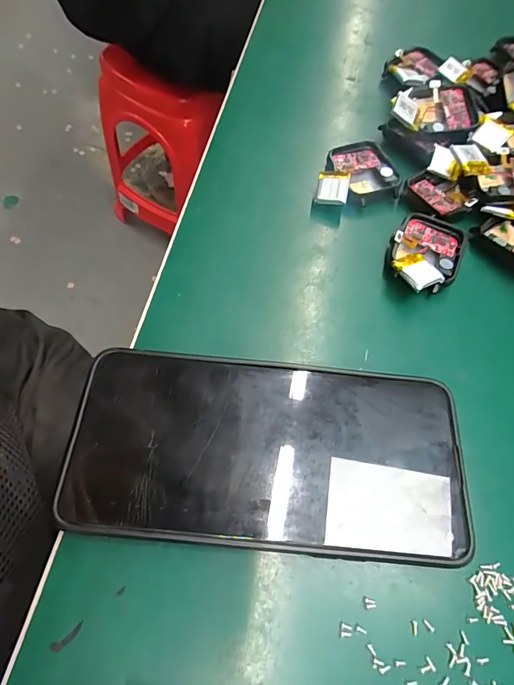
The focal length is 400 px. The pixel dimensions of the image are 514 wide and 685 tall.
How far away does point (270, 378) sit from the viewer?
0.597 feet

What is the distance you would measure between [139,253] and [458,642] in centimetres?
114.0

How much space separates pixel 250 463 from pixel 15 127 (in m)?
1.505

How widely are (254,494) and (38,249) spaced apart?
1.210m

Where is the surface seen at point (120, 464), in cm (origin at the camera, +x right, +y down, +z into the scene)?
(-5.6, 5.0, 16.3)

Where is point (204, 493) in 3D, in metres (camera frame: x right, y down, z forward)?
(-0.021, 0.060, 0.158)

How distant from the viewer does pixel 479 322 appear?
0.708 ft

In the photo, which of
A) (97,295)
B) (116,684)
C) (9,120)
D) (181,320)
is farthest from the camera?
(9,120)

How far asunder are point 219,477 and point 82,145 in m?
1.403

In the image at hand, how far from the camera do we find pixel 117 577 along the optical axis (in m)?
0.155

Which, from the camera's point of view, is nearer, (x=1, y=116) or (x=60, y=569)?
(x=60, y=569)

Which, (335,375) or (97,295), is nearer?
(335,375)

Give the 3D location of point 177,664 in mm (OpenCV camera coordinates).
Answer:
(-29, 116, 145)

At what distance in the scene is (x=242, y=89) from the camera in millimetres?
287

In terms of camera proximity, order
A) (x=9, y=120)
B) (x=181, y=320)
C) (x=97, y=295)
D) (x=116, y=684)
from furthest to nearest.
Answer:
(x=9, y=120), (x=97, y=295), (x=181, y=320), (x=116, y=684)

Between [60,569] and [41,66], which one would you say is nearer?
[60,569]

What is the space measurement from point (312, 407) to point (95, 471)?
0.094 meters

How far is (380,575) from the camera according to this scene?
0.520ft

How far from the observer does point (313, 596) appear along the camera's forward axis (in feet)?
0.507

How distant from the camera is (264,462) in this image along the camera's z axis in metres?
0.165

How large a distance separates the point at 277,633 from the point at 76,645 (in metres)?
0.073

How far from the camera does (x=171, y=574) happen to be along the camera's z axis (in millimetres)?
157

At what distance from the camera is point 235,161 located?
0.825 ft
